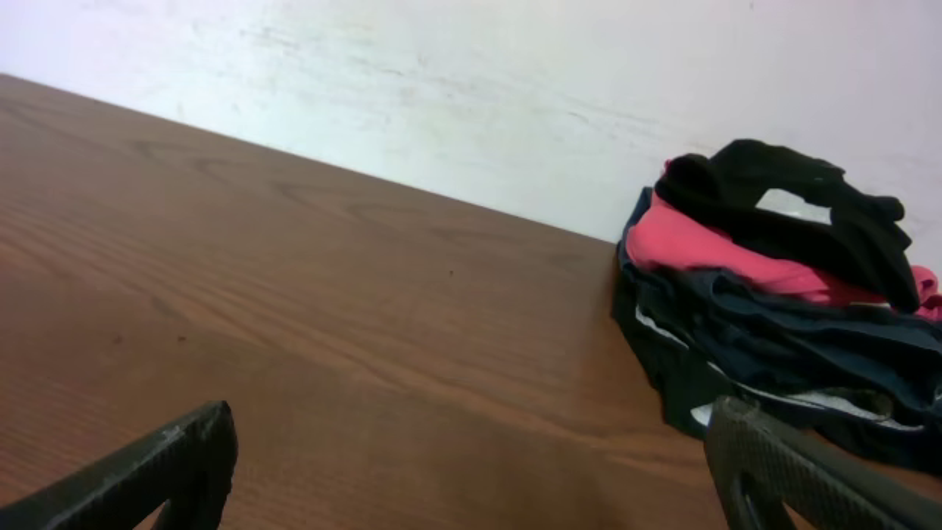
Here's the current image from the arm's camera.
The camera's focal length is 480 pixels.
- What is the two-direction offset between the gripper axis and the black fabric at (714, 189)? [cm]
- right: 19.7 cm / down: 3.3 cm
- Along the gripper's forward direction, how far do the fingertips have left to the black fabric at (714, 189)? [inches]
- 11.9 in
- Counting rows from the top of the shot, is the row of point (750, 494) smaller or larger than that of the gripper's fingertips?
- larger
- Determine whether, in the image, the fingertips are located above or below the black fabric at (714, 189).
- below
